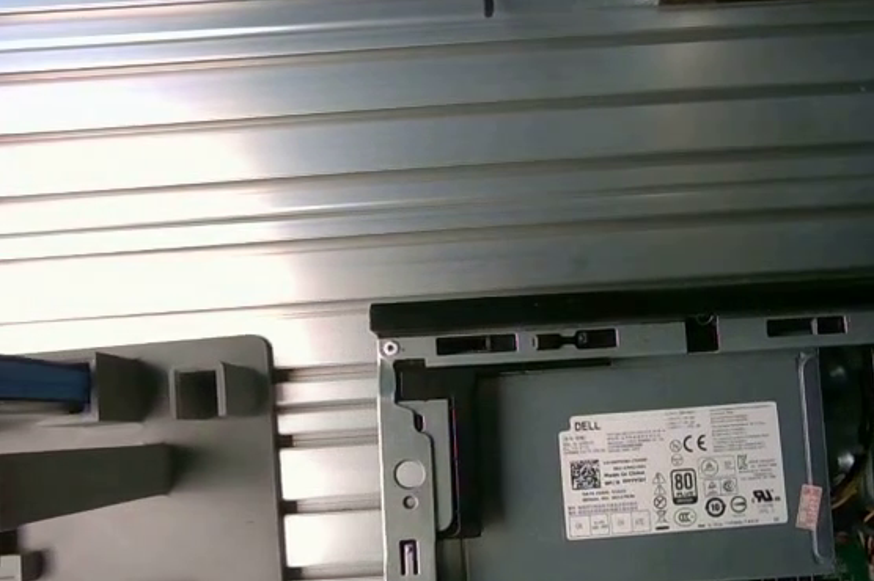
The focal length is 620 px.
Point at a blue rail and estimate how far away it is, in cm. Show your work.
Pixel: (33, 379)
Edge pixels: (40, 402), (44, 360)
Size in the image = √((44 − 40)² + (402 − 360)²) = 42 px
Actual size ≈ 2.1 cm
Depth = focal length × actual size / size in the image = 620 × 2.1 / 42 = 31.0 cm
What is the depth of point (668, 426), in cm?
21.7
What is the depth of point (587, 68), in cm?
38.6
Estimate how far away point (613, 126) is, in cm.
38.4
